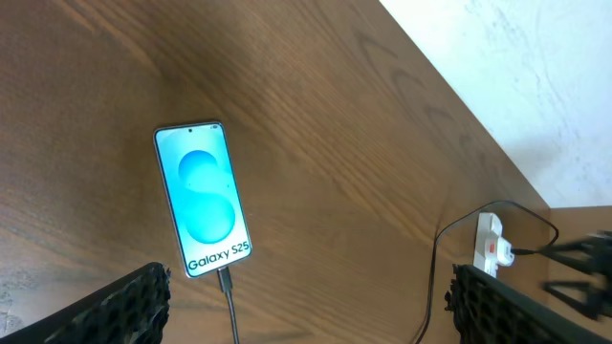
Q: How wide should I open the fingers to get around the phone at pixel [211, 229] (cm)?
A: 6.7 cm
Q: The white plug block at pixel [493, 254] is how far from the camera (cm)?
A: 60.1 cm
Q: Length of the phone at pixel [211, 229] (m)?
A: 0.145 m
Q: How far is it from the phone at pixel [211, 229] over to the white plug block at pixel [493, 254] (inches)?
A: 21.7 in
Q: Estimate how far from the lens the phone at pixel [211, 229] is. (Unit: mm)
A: 310 mm
